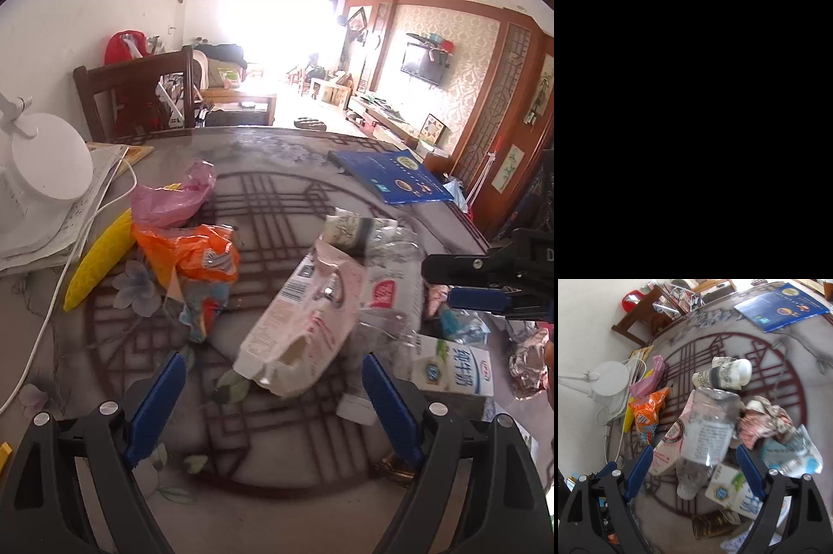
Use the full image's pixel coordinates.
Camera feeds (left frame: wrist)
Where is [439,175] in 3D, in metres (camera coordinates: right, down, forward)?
(1.684, -1.074, 2.188)

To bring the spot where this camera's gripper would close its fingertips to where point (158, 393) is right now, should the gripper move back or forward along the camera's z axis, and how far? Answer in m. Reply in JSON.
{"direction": "back", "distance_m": 0.049}

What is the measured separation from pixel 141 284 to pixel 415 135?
10.016ft

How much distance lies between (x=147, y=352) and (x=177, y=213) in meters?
0.152

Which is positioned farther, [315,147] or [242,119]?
[242,119]

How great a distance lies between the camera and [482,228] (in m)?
1.891

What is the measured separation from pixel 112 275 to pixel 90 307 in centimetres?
4.5

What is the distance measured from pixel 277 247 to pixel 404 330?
174 mm

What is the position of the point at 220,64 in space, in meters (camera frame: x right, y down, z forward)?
(-0.641, -2.505, 2.283)

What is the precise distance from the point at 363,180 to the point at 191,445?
463 millimetres

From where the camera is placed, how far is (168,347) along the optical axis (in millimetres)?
208

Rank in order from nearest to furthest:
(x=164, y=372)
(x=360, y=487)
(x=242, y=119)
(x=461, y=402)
(x=164, y=372) → (x=360, y=487) → (x=461, y=402) → (x=242, y=119)

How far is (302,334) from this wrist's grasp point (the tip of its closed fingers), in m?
0.043

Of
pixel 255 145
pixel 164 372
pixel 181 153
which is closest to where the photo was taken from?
pixel 164 372

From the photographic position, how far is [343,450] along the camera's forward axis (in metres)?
0.173

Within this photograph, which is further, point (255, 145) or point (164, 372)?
point (255, 145)

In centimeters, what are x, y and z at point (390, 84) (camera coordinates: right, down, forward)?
(158.0, -270.9, 266.6)

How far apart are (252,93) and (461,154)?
2.035 m

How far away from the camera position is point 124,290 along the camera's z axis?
0.775 feet

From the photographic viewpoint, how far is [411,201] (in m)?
0.430

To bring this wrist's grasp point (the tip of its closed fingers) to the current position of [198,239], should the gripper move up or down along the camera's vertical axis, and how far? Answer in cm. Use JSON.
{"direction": "up", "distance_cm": 7.4}

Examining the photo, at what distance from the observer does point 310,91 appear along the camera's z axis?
148.47 inches

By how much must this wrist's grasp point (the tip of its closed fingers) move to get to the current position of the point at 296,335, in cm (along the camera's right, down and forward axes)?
(1.5, -0.1, 4.3)

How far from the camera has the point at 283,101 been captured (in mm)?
3365

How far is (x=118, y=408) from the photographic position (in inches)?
2.52

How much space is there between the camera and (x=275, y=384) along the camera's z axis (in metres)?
0.162

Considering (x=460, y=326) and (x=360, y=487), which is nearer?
(x=360, y=487)
